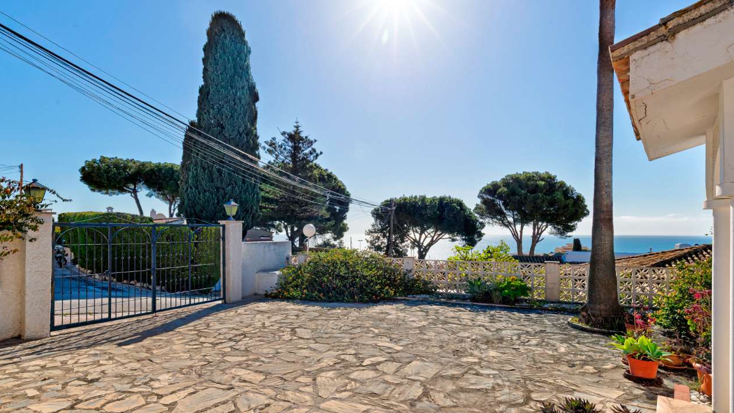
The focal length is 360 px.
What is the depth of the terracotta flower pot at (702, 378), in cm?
365.8
